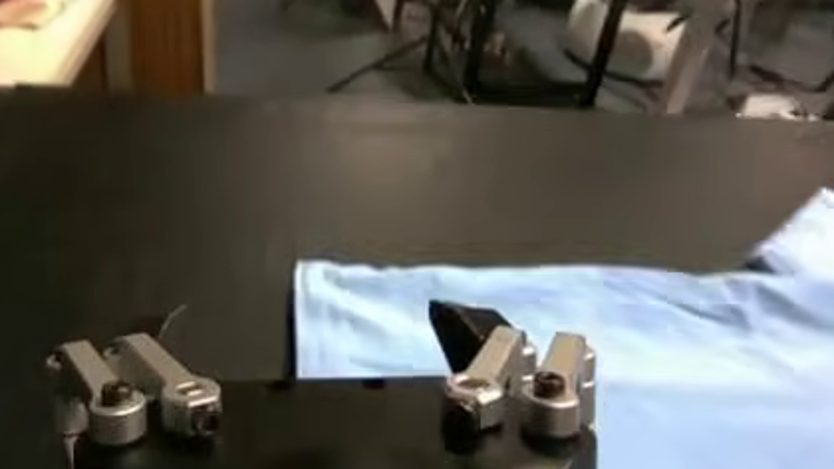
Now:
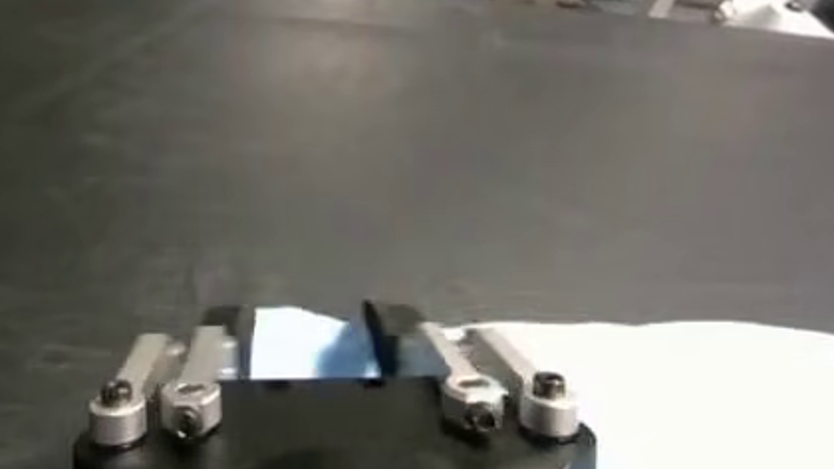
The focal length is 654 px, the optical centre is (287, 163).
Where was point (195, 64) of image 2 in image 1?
[257, 151]
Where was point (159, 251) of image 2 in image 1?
[242, 242]
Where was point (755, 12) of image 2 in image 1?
[765, 121]
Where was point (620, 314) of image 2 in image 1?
[521, 271]
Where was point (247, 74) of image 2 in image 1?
[289, 155]
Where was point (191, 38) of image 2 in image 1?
[254, 137]
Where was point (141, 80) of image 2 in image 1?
[225, 161]
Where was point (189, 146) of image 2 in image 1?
[256, 193]
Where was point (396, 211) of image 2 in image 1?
[382, 222]
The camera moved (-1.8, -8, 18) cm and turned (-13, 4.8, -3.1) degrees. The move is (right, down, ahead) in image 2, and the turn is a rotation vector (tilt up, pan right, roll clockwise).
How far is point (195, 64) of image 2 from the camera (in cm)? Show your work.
Match in image 1: (257, 151)
Lens distortion: small
Without the rotation = (257, 151) rotated by (13, -4.8, 3.1) degrees = (205, -5)
Shift in y = -5 - 64 = -69 px
Pixels from centre = -5 - 163 = -168 px
Depth = (focal length × move down - pixels from centre × move ahead) / shift = (654 × (-8) - (-168) × 18) / (-69) = (-5232 - (-3024)) / (-69) = -2208 / (-69) = 32.0 cm
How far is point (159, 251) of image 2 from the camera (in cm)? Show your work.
Match in image 1: (242, 242)
Lens distortion: small
Without the rotation = (242, 242) rotated by (13, -4.8, 3.1) degrees = (186, 89)
Shift in y = 89 - 251 = -162 px
Pixels from centre = 89 - 163 = -74 px
Depth = (focal length × move down - pixels from centre × move ahead) / shift = (654 × (-8) - (-74) × 18) / (-162) = (-5232 - (-1332)) / (-162) = -3900 / (-162) = 24.1 cm
